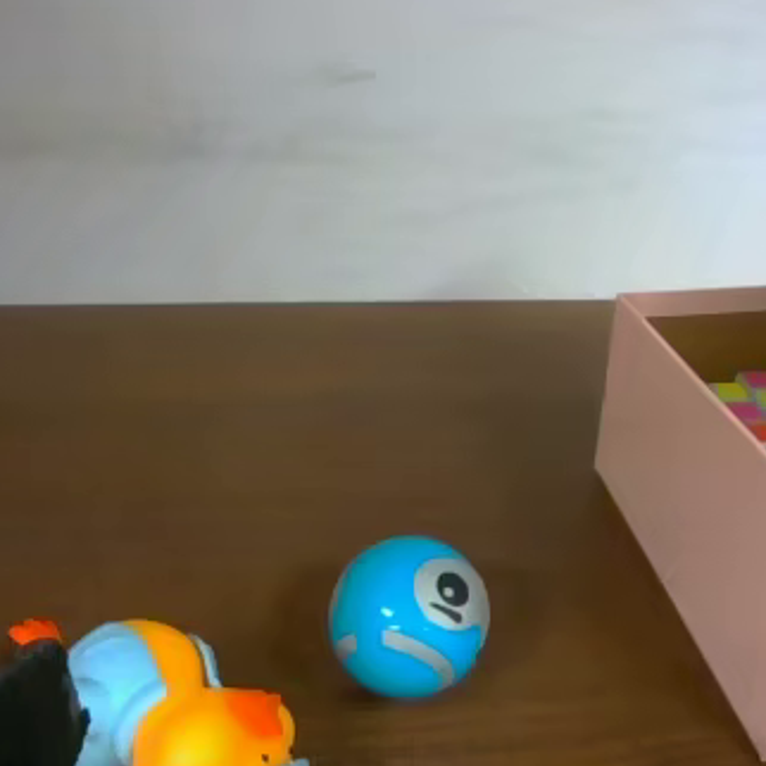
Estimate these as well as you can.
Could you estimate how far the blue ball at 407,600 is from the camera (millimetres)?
260mm
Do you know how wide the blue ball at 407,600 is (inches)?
2.2in
